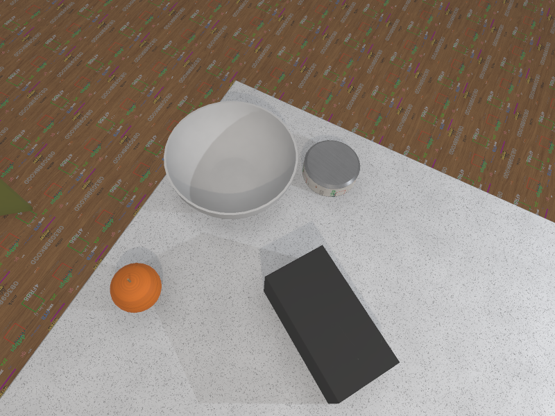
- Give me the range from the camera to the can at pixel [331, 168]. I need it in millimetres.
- 630 millimetres
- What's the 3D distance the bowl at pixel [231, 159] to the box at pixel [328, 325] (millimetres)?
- 302 millimetres
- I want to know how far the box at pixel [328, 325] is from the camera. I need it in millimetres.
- 494 millimetres
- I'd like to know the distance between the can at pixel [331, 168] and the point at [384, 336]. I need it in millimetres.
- 248 millimetres
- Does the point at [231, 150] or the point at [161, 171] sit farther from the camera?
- The point at [161, 171]
